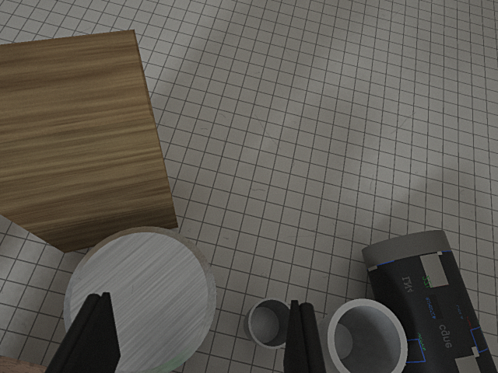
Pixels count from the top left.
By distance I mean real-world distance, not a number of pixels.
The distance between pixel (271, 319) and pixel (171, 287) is 134 millimetres.
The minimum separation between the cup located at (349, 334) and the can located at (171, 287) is 70 millimetres.
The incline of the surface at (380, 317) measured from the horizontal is 86 degrees.
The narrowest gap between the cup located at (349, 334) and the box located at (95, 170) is 124 millimetres.
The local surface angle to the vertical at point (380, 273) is 17 degrees.
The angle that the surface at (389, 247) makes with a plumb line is 42 degrees.
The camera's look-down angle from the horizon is 67 degrees.
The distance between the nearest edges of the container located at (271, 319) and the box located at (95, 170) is 84 millimetres.
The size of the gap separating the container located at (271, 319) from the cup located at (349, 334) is 17 millimetres.
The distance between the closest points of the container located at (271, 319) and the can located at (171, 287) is 23 millimetres.
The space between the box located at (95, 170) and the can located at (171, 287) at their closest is 30 millimetres.
